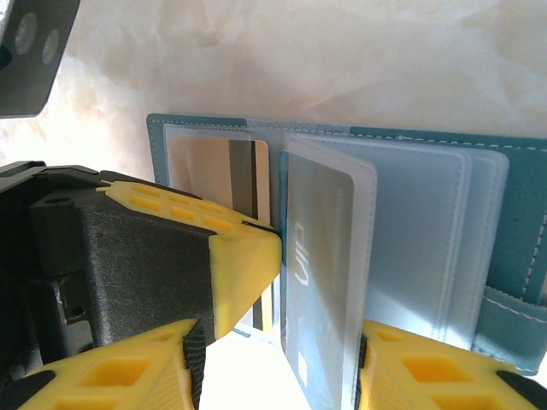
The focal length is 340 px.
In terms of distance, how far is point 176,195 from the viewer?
12.9 cm

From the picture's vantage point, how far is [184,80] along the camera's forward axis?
150mm

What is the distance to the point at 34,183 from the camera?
0.10 m

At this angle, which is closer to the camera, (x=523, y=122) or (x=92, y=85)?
(x=523, y=122)

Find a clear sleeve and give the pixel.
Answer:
(320, 240)

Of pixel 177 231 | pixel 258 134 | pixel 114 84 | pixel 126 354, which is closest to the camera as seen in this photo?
pixel 126 354

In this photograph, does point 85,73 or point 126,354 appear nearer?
point 126,354

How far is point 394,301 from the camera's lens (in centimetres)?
10.3

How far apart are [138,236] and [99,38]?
142 millimetres

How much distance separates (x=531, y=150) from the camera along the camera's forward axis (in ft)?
0.27

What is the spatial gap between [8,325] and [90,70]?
0.15 meters

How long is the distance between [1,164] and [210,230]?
1.033ft

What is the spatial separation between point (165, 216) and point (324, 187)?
47 millimetres

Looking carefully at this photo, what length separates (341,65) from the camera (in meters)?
0.11

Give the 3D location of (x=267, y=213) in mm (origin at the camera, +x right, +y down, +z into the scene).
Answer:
(-2, 2, 132)

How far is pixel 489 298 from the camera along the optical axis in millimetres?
88

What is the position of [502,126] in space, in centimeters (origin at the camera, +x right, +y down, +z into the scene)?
(6.1, -2.2, 8.8)

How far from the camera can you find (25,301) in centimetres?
8.8
